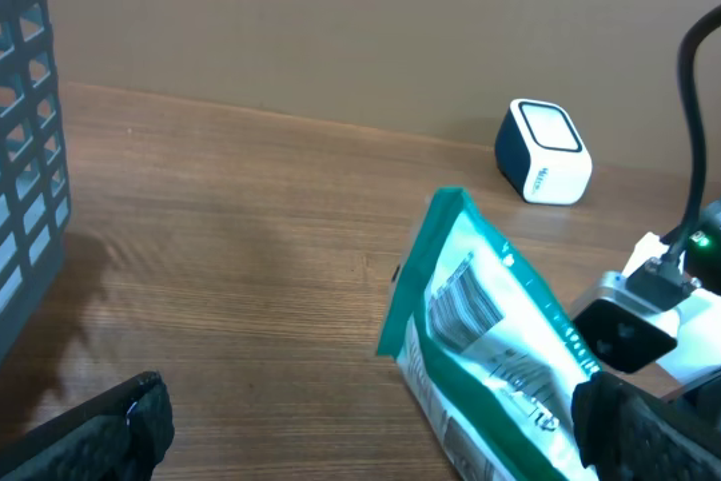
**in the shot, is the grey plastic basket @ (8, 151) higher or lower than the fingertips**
In the shot, the grey plastic basket @ (8, 151) appears higher than the fingertips.

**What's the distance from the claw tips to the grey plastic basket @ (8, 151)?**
25.2 centimeters, roughly.

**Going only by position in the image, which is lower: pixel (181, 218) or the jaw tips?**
The jaw tips are lower in the image.

